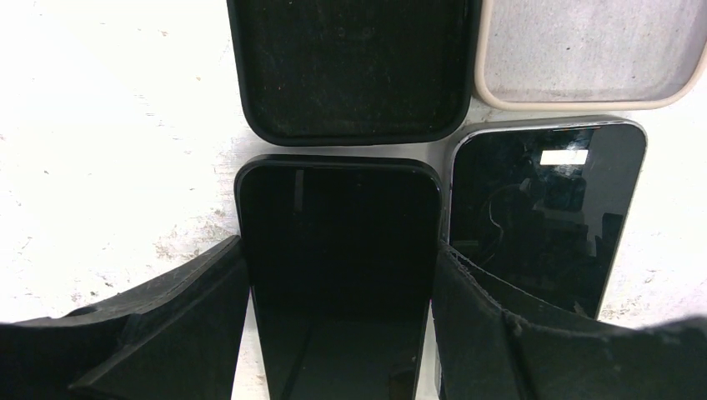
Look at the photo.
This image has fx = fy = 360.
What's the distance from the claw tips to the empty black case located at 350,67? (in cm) 7.0 centimeters.
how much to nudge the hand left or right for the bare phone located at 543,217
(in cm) 8.0 centimeters right.
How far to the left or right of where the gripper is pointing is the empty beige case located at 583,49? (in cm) 8.3 centimeters right.
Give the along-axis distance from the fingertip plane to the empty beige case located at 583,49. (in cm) 3.6 centimeters.
